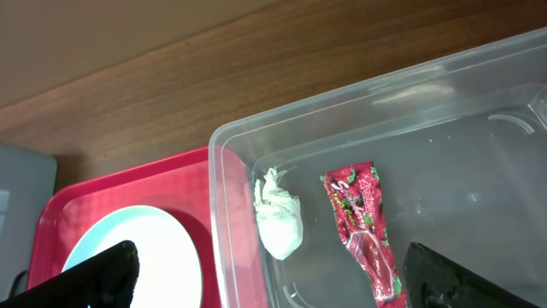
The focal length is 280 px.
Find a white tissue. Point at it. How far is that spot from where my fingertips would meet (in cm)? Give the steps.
Where the fingertips would meet: at (270, 255), depth ≈ 9.5 cm
White tissue: at (276, 204), depth ≈ 27.4 cm
Ahead = object depth - fingertip depth = 27.4 - 9.5 = 17.9 cm
Right of the fingertips ≈ 0.6 cm
Down from the fingertips ≈ 1.6 cm
Total distance = √(ahead² + right² + down²) = √(17.9² + 0.6² + 1.6²) = 18.0 cm
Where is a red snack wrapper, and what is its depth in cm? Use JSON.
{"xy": [352, 182], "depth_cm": 28.2}
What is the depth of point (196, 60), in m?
0.428
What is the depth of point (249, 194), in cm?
29.9
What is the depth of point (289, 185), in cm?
31.3
